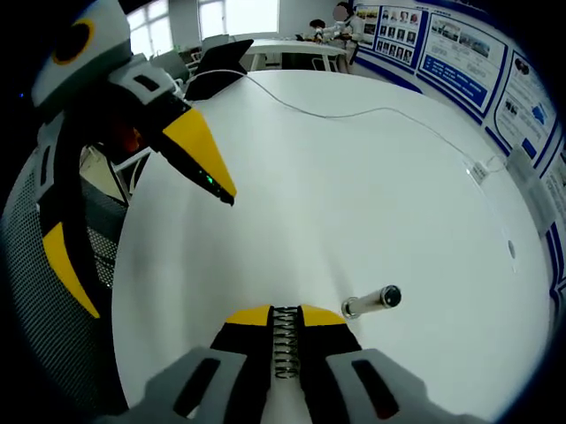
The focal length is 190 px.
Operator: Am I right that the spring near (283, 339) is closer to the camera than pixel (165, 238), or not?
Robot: yes
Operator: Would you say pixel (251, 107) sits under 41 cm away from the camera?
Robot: yes
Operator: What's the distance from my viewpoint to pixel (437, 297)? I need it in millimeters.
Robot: Estimated at 122 mm.
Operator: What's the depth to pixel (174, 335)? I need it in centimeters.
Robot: Looks like 10.4 cm.
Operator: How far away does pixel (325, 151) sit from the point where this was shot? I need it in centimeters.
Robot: It's roughly 21.7 cm from the lens.
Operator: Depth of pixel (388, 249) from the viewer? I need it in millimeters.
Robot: 149 mm from the camera.
